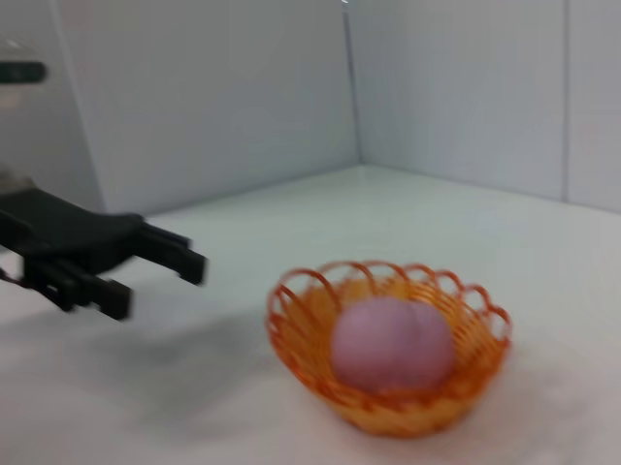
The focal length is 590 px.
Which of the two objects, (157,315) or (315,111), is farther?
(315,111)

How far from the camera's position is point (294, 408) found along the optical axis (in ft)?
1.10

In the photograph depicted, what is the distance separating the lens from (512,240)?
1.752ft

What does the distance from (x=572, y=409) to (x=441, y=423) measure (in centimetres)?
7.1

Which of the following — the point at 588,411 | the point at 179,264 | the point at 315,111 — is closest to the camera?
the point at 588,411

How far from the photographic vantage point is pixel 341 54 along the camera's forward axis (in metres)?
0.90

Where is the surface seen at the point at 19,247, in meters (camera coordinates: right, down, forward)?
(-0.179, 0.008, 0.357)

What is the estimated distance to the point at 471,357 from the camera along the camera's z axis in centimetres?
32.4

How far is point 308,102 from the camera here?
0.90 metres

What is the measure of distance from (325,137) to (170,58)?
25.9 cm

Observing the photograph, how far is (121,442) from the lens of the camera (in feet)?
1.08

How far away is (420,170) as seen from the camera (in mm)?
824

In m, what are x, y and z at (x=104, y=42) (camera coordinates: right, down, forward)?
(-0.273, -0.247, 0.763)

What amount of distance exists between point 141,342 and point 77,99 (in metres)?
0.45

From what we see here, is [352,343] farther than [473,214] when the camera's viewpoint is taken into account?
No

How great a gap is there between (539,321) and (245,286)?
0.824 ft

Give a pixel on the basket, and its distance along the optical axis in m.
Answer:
[298,334], 0.370 m

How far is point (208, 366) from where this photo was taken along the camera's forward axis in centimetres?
39.6
